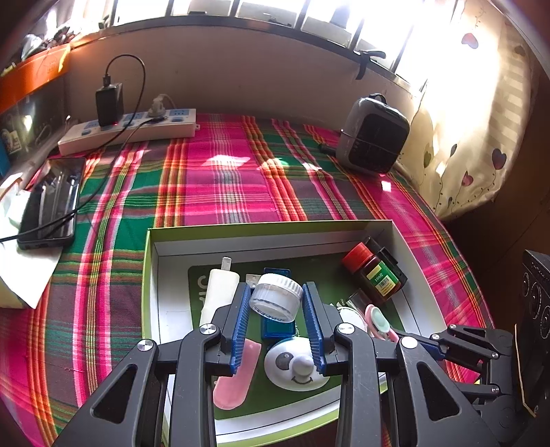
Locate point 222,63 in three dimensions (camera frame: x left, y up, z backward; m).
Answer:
(0.106, 0.353, -0.323)

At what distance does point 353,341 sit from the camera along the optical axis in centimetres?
7.0

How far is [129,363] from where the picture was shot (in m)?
0.052

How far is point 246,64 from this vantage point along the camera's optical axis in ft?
1.107

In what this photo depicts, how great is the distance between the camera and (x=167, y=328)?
12.6cm

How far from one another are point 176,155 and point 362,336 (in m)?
0.288

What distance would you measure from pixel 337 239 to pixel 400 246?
78 mm

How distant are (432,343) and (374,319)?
0.055m

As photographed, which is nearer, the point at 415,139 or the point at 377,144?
the point at 377,144

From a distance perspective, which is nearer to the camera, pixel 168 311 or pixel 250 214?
pixel 168 311

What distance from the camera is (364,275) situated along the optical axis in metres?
0.173

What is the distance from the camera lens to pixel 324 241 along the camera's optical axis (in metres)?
0.199

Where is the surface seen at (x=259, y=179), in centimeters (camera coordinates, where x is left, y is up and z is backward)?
(1.9, 6.8, -25.8)

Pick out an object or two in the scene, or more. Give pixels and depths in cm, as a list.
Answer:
- tray [272, 229]: 17.0 cm

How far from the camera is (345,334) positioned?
0.245ft

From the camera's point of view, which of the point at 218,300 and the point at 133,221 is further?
the point at 133,221

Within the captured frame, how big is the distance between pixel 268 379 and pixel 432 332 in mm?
172

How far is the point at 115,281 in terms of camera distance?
0.133 meters
